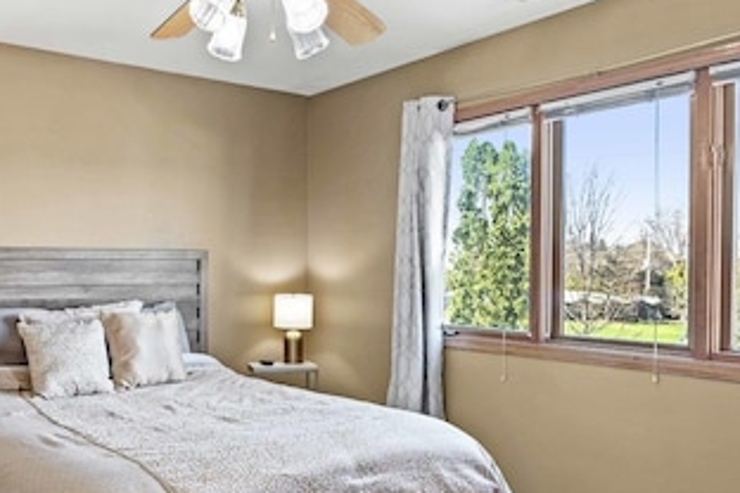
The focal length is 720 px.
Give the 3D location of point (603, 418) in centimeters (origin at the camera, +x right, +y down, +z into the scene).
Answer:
(104, 80, 349)

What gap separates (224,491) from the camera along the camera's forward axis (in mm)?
1968

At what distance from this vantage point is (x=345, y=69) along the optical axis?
15.0ft

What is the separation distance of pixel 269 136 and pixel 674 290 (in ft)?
8.81

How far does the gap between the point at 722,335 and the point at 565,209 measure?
3.07ft

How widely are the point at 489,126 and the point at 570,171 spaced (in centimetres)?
51

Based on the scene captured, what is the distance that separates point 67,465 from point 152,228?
2.47 metres

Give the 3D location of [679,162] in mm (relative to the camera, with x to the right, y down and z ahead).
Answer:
(1286, -350, 3373)

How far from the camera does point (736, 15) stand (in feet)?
10.3

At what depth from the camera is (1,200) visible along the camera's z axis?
3669 mm

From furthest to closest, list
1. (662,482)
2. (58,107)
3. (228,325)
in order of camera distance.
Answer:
1. (228,325)
2. (58,107)
3. (662,482)

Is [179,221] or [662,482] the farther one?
[179,221]

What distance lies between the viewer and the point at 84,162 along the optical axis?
4.01m

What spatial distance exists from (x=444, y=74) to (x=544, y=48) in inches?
24.6

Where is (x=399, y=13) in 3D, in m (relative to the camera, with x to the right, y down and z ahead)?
(0.11, -1.11, 3.60)

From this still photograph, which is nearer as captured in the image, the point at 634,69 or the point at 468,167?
the point at 634,69

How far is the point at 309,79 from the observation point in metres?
4.76

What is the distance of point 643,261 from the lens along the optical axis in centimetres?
348

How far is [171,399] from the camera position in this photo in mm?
3109

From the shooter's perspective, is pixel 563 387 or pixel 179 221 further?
pixel 179 221

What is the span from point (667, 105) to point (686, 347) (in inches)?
41.1

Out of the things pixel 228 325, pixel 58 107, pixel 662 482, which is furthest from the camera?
pixel 228 325

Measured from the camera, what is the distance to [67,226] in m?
3.92
